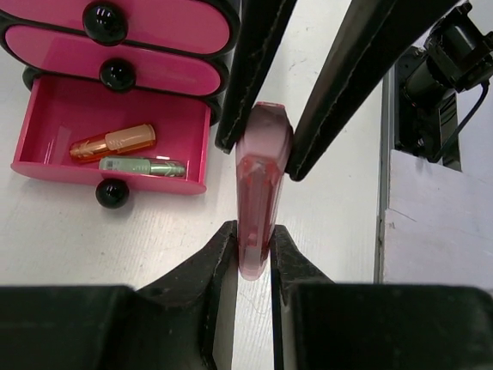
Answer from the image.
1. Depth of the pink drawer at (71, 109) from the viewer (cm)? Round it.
around 36 centimetres
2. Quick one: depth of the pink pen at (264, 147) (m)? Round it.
around 0.08 metres
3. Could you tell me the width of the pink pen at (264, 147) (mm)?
around 12 millimetres
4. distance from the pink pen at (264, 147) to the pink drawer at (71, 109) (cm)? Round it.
around 36 centimetres
